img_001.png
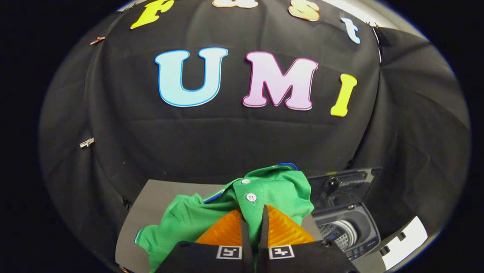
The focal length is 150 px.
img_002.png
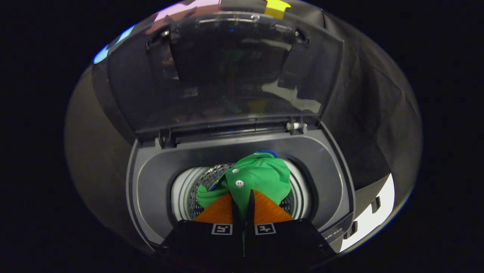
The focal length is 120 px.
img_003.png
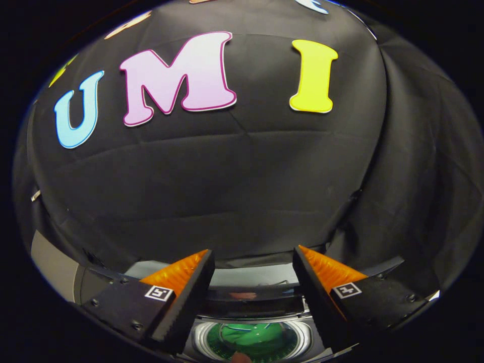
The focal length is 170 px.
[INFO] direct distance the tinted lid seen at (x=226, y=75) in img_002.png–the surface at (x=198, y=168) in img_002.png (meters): 0.206
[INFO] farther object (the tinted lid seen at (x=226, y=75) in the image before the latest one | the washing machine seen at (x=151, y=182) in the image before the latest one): washing machine
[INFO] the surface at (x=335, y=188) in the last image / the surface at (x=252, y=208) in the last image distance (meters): 0.366
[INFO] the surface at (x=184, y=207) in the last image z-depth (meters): 0.597
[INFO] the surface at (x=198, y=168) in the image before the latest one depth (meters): 0.243
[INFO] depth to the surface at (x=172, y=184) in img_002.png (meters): 0.221
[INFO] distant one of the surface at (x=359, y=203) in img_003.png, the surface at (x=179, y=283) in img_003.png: surface at (x=359, y=203) in img_003.png
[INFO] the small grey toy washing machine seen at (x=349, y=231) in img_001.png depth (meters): 0.384
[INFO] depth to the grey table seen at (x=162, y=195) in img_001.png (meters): 0.309
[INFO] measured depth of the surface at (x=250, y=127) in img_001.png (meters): 0.732
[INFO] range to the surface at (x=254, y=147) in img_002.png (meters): 0.209
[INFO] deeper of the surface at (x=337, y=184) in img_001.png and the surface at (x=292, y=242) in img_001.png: surface at (x=337, y=184) in img_001.png
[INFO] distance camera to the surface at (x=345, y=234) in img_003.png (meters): 0.727
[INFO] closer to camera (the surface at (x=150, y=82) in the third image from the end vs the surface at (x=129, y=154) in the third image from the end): surface at (x=150, y=82) in the third image from the end
